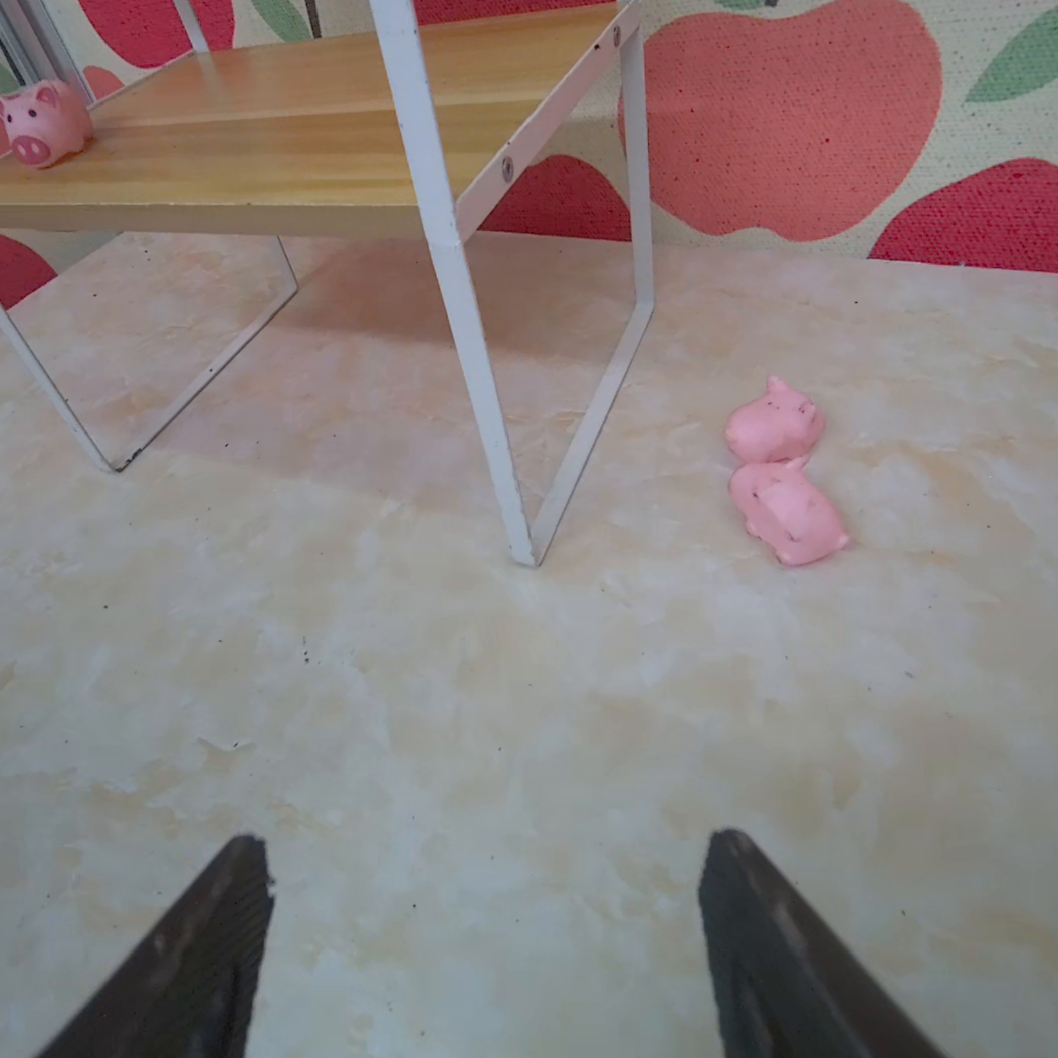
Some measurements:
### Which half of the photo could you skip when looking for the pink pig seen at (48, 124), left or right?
right

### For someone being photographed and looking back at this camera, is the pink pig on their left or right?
right

